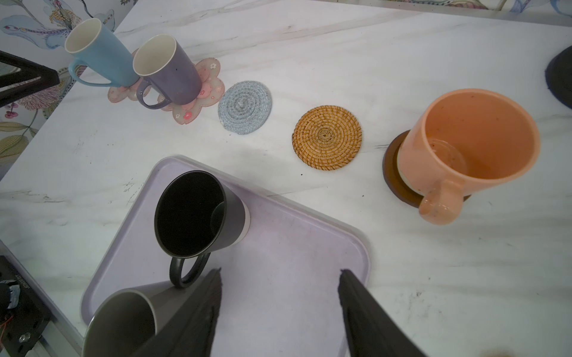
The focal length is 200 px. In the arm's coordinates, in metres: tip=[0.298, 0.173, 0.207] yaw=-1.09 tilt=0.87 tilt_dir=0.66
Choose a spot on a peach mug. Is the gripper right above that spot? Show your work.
Peach mug: at (474, 148)
Going straight down, the gripper lands at: (309, 267)
Offset right in the picture ≈ 0.201 m
Offset up in the picture ≈ 0.124 m
Picture right, in the arm's axes = (cos(yaw), sin(yaw)) = (cos(-1.09), sin(-1.09)) = (0.462, -0.887)
Picture up, in the arm's axes = (-sin(yaw), cos(yaw)) = (0.887, 0.462)
Move = offset right · picture right + offset up · picture up = 0.201 · (0.462, -0.887) + 0.124 · (0.887, 0.462) = (0.203, -0.121) m
Target = tip + move = (0.298, 0.173) + (0.203, -0.121) = (0.501, 0.052) m
Length of the move = √(0.203² + (-0.121)²) = 0.236 m
Lined up (within 0.02 m)? 0.236 ≥ 0.02, so no
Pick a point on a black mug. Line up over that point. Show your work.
Black mug: at (197, 216)
Going straight down, the gripper lands at: (309, 267)
Offset right in the picture ≈ -0.152 m
Offset up in the picture ≈ 0.060 m
Picture right, in the arm's axes = (cos(yaw), sin(yaw)) = (cos(-1.09), sin(-1.09)) = (0.462, -0.887)
Picture up, in the arm's axes = (-sin(yaw), cos(yaw)) = (0.887, 0.462)
Move = offset right · picture right + offset up · picture up = -0.152 · (0.462, -0.887) + 0.060 · (0.887, 0.462) = (-0.017, 0.163) m
Target = tip + move = (0.298, 0.173) + (-0.017, 0.163) = (0.281, 0.336) m
Length of the move = √((-0.017)² + 0.163²) = 0.164 m
Lined up to begin with (within 0.02 m)? 0.164 ≥ 0.02, so no
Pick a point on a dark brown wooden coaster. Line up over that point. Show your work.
Dark brown wooden coaster: at (393, 176)
Going straight down, the gripper lands at: (309, 267)
Offset right in the picture ≈ 0.119 m
Offset up in the picture ≈ 0.109 m
Picture right, in the arm's axes = (cos(yaw), sin(yaw)) = (cos(-1.09), sin(-1.09)) = (0.462, -0.887)
Picture up, in the arm's axes = (-sin(yaw), cos(yaw)) = (0.887, 0.462)
Move = offset right · picture right + offset up · picture up = 0.119 · (0.462, -0.887) + 0.109 · (0.887, 0.462) = (0.152, -0.055) m
Target = tip + move = (0.298, 0.173) + (0.152, -0.055) = (0.450, 0.118) m
Length of the move = √(0.152² + (-0.055)²) = 0.162 m
Lined up to begin with (within 0.02 m)? 0.162 ≥ 0.02, so no
